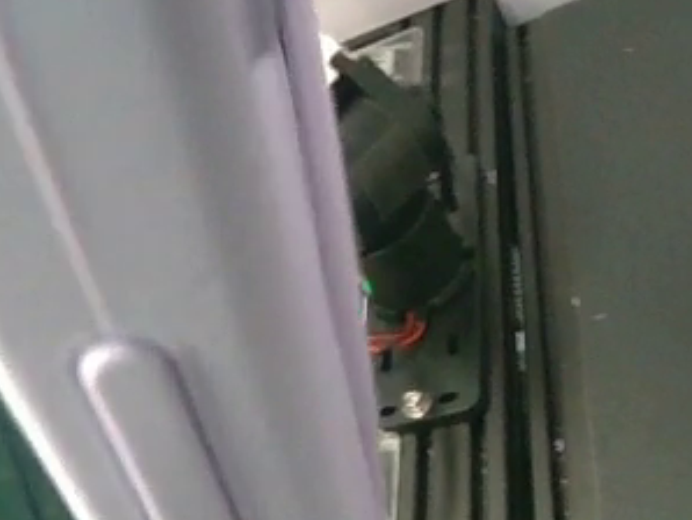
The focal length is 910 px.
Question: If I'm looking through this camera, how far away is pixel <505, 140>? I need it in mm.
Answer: Around 611 millimetres

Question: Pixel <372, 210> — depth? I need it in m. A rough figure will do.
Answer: Around 0.44 metres

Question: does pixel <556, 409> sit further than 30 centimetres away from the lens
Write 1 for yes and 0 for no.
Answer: 1

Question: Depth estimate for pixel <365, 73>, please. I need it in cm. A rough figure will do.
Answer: Around 45 centimetres

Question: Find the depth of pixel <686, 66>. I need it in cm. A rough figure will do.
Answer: Around 57 centimetres

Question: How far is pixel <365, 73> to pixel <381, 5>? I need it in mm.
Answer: Around 351 millimetres

